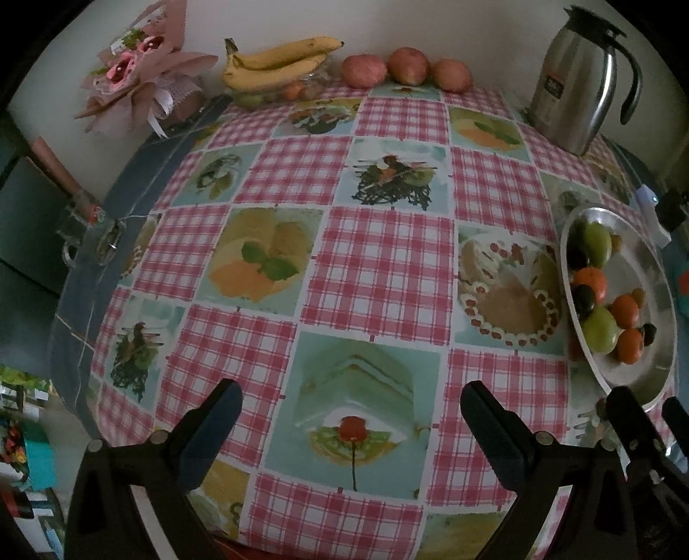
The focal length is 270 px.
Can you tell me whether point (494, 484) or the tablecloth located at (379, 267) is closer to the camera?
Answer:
Point (494, 484).
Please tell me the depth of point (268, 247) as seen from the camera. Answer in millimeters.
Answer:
Approx. 247 millimeters.
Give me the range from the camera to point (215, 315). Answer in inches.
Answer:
Approx. 9.0 inches.
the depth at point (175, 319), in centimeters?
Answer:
Approx. 23.1 centimeters.
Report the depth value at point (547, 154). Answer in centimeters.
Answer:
Approx. 25.6 centimeters.
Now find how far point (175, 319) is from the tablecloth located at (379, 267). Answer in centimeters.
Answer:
Approx. 21.1 centimeters.
